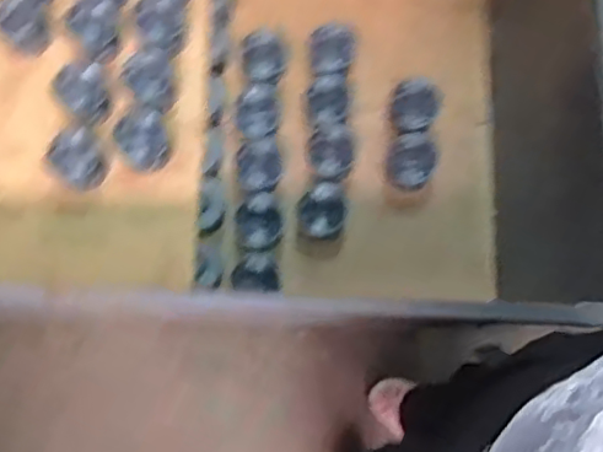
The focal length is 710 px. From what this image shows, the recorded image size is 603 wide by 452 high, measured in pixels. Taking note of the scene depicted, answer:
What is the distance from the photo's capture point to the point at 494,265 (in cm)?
123.2

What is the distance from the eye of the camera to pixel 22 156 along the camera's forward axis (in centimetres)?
116.6

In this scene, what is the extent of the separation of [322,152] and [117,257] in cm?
39.5

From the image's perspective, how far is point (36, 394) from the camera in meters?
1.313

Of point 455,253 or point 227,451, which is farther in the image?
point 227,451

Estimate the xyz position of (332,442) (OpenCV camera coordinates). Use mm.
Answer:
(61, 434, 1429)

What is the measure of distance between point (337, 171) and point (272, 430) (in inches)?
21.33

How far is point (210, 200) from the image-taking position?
4.015 ft

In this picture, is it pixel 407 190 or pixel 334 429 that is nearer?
pixel 407 190

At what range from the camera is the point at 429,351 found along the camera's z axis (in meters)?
1.172

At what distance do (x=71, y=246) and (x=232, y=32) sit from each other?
479 mm

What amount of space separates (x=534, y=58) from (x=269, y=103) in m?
0.488

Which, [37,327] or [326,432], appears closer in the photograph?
[37,327]

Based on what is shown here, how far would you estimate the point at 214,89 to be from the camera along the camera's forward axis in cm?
129.3

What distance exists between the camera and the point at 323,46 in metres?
1.290

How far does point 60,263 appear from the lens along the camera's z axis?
1.097m

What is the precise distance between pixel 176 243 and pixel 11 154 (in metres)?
0.314

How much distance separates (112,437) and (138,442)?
0.165 feet

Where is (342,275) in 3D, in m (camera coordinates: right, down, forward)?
(0.068, 0.084, 1.205)

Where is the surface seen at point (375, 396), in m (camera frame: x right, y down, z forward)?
(0.140, 0.325, 1.366)

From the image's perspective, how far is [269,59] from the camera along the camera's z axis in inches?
50.20
